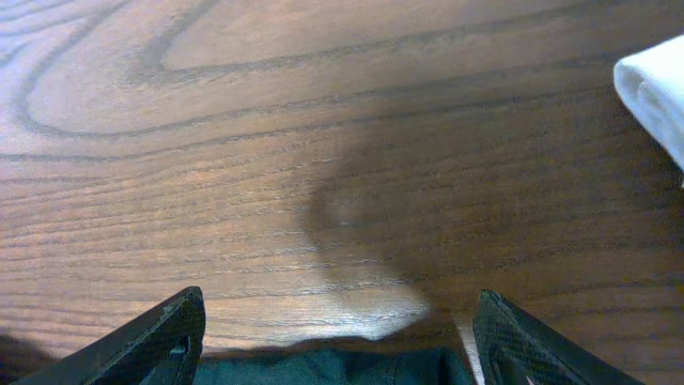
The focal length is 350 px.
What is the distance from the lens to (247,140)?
15.0cm

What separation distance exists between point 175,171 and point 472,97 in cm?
13.2

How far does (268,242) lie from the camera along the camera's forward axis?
5.57 inches

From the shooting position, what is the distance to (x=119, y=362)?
0.197 feet

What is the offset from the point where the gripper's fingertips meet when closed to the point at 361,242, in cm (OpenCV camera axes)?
(0.9, -1.6, 3.3)

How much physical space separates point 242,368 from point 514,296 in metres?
0.105

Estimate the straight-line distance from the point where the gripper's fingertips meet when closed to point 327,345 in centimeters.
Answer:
4.1

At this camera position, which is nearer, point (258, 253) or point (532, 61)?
point (532, 61)

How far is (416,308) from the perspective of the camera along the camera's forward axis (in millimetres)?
118

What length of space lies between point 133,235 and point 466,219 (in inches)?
6.03

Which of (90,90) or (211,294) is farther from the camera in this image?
(90,90)

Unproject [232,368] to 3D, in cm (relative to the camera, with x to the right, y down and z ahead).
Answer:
(-4.3, 7.2, 13.9)

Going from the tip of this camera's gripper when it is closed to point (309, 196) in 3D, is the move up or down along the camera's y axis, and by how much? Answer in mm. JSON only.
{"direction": "up", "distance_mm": 33}

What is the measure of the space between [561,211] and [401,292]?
5.7 cm

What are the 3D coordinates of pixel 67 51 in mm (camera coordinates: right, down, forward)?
(-158, -81, 201)

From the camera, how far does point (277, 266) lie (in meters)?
0.139

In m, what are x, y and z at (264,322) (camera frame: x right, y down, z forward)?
(-0.030, 0.053, 0.139)

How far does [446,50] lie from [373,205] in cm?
6.1

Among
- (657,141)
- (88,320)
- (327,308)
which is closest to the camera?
(657,141)

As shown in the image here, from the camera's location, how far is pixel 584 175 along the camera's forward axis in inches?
4.12

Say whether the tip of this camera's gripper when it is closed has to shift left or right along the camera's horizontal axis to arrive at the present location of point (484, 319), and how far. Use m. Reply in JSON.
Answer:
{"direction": "right", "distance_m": 0.038}

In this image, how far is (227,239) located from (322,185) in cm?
4.9

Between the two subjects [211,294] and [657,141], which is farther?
[211,294]

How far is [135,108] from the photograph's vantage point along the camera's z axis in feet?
0.579

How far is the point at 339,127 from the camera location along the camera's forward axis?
0.443 feet

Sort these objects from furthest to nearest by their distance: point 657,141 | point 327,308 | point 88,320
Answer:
point 88,320, point 327,308, point 657,141

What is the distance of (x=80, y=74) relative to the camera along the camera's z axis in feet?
0.639
